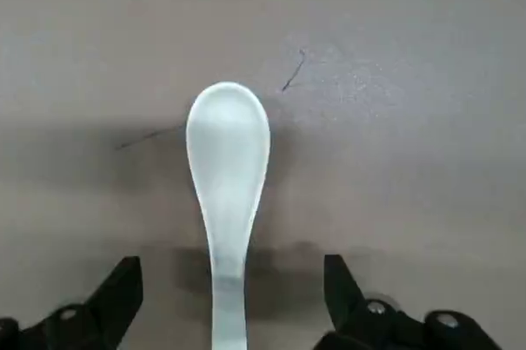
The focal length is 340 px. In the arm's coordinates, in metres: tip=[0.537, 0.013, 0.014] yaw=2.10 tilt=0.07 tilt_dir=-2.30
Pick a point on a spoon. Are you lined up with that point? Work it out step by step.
Spoon: pixel (228, 159)
Going straight down, the gripper lands at: (235, 260)
Offset right in the picture ≈ -0.001 m
Offset up in the picture ≈ 0.049 m
Picture right, in the arm's axes = (cos(yaw), sin(yaw)) = (cos(2.10), sin(2.10)) = (-0.505, 0.863)
Picture up, in the arm's axes = (-sin(yaw), cos(yaw)) = (-0.863, -0.505)
Move = offset right × picture right + offset up × picture up = -0.001 × (-0.505, 0.863) + 0.049 × (-0.863, -0.505) = (-0.042, -0.026) m
Goal = tip + move = (0.537, 0.013) + (-0.042, -0.026) = (0.495, -0.013) m
Distance to move = √((-0.042)² + (-0.026)²) = 0.049 m
Lined up (within 0.02 m)? 0.049 ≥ 0.02, so no
